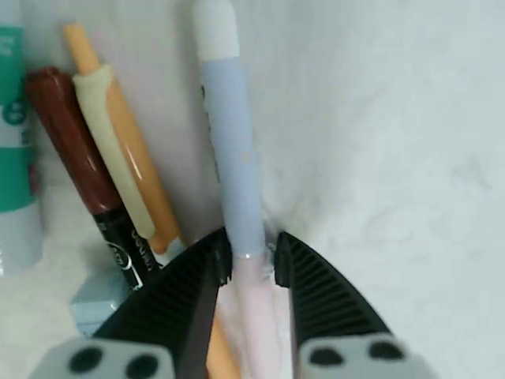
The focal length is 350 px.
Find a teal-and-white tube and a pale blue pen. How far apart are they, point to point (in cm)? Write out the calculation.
Teal-and-white tube: at (16, 158), depth ≈ 12.2 cm
Pale blue pen: at (233, 151), depth ≈ 11.5 cm
Difference across the image ≈ 7.5 cm
Depth difference = 12.2 - 11.5 = 0.7 cm
Total distance = sqrt(difference across the image^2 + depth difference^2) = sqrt(7.5^2 + 0.7^2) = 7.5 cm
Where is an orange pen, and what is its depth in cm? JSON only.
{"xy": [135, 166], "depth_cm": 13.1}
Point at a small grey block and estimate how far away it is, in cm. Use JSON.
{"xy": [95, 296], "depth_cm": 14.6}
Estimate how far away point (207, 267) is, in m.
0.11
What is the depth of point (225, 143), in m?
0.12
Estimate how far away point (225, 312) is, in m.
0.15
